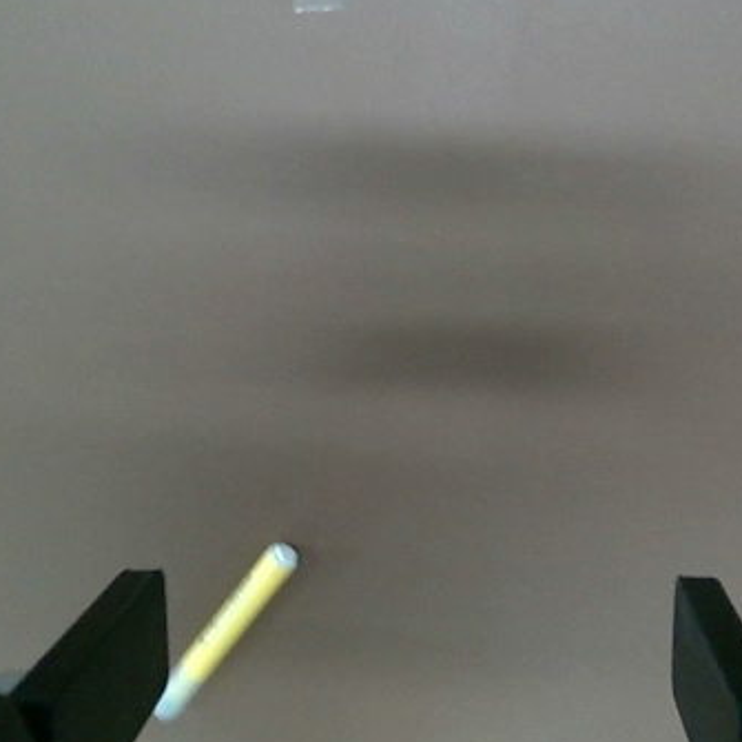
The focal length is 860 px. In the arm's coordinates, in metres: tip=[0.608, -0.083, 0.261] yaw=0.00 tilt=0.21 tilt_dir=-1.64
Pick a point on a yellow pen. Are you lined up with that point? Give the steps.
Yellow pen: pixel (275, 568)
Spot straight below the gripper: (462, 234)
Gap right in the picture ≈ -0.106 m
Gap up in the picture ≈ -0.182 m
Picture right, in the arm's axes = (cos(yaw), sin(yaw)) = (cos(0.00), sin(0.00)) = (1.000, 0.000)
Picture up, in the arm's axes = (-sin(yaw), cos(yaw)) = (0.000, 1.000)
Move = gap right × picture right + gap up × picture up = -0.106 × (1.000, 0.000) + (-0.182) × (0.000, 1.000) = (-0.106, -0.182) m
Goal = tip + move = (0.608, -0.083) + (-0.106, -0.182) = (0.502, -0.265) m
Length of the move = √((-0.106)² + (-0.182)²) = 0.211 m
Lined up (within 0.02 m)? 0.211 ≥ 0.02, so no
